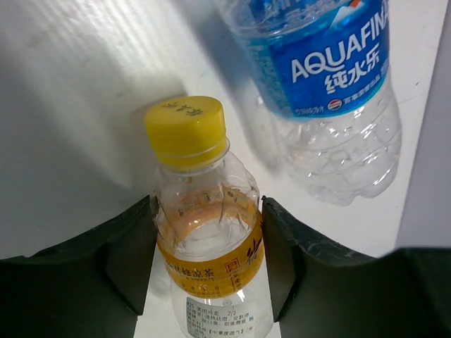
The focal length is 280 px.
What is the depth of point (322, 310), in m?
0.062
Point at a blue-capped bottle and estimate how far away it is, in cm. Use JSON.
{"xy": [317, 54], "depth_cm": 9.2}
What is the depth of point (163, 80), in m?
0.123
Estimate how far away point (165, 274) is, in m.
0.186
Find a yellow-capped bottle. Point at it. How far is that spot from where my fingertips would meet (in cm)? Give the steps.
Where the fingertips would meet: pixel (210, 202), depth: about 14.9 cm
Yellow-capped bottle: pixel (207, 220), depth: about 11.6 cm
Ahead = object depth - fingertip depth = 11.6 - 14.9 = -3.3 cm
Right of the fingertips: about 0.0 cm
Down from the fingertips: about 0.4 cm
Total distance = sqrt(ahead^2 + right^2 + down^2) = sqrt((-3.3)^2 + 0.0^2 + 0.4^2) = 3.3 cm
